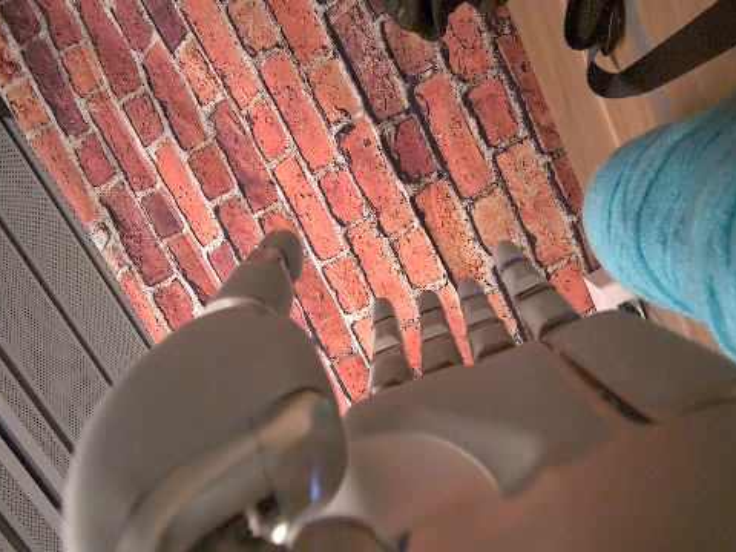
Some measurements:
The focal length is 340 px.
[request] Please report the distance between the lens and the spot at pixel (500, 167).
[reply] Looks like 0.53 m.
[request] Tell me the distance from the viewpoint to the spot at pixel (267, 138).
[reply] Roughly 0.62 m from the viewpoint.
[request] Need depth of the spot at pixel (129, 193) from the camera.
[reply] Roughly 0.70 m.
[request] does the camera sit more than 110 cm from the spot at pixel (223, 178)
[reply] No
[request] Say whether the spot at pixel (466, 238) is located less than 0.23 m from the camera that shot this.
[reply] No
